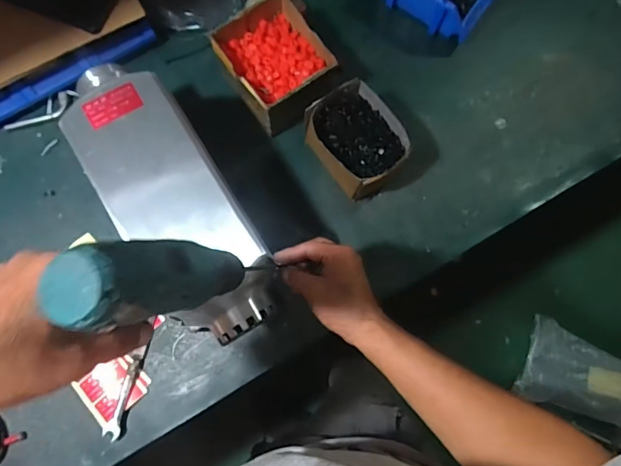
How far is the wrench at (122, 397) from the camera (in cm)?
65.4
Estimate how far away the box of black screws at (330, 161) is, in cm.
68.9
